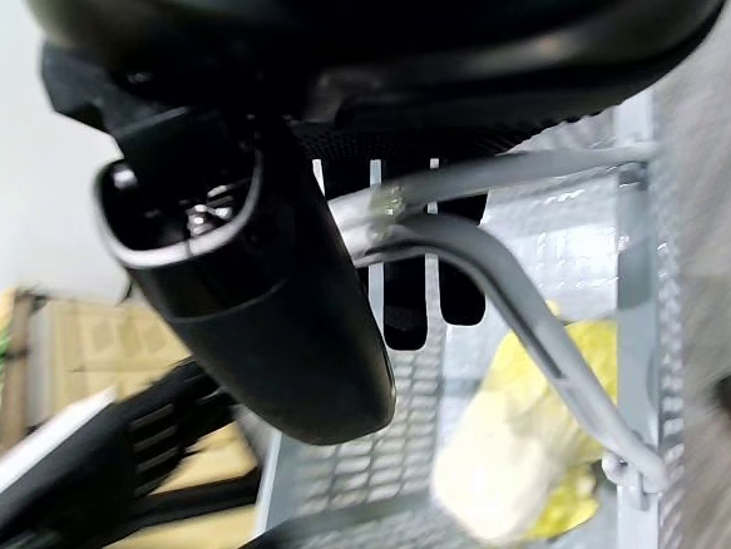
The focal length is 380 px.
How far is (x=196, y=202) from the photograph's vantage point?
0.169ft

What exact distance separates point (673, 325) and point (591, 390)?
0.118 m

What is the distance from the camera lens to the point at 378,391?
0.077m

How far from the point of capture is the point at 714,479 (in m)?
0.459

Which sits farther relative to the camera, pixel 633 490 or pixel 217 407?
pixel 217 407

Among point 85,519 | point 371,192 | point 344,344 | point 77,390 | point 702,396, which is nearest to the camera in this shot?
point 344,344

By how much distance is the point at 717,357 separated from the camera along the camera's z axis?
481mm

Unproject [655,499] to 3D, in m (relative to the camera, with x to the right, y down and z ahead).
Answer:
(0.152, 0.118, 0.193)

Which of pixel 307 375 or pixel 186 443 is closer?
pixel 307 375

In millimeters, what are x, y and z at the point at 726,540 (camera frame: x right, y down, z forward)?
(440, 325, 436)

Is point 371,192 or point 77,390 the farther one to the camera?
point 77,390

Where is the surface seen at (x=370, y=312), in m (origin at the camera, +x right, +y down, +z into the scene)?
(0.001, 0.007, 0.070)

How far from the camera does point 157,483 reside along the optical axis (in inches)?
9.11

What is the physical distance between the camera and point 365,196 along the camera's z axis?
8.9 cm

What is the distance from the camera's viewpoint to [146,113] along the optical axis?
48mm

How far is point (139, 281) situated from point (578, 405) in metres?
0.136

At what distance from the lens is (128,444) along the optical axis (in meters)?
0.212

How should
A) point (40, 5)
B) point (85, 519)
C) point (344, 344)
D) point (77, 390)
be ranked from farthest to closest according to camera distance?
point (77, 390) → point (85, 519) → point (344, 344) → point (40, 5)

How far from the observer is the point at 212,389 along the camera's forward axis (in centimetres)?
25.9

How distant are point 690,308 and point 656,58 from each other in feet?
2.037

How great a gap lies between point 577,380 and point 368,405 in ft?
0.280

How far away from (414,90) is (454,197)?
0.152ft

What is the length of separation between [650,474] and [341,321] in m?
0.200
